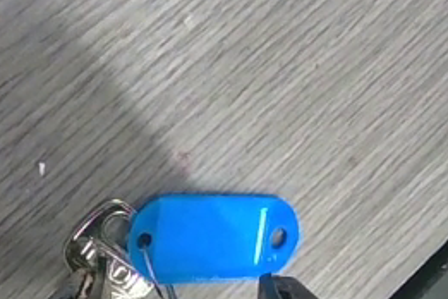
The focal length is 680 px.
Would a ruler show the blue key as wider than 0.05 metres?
Nope
